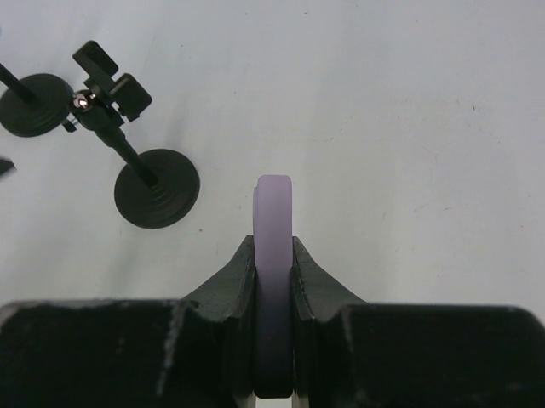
Which is nearer to us in this shot, pixel (329, 24) or pixel (500, 119)?
Pixel (500, 119).

Checking: how far is pixel (356, 153) from my camera right now?
Looks like 44.6 cm.

Work out whether pixel (165, 89) or pixel (329, 252) is the more distant one.
Pixel (165, 89) sits farther back.

What distance separates pixel (526, 222) from the camera?
39.5 cm from the camera.

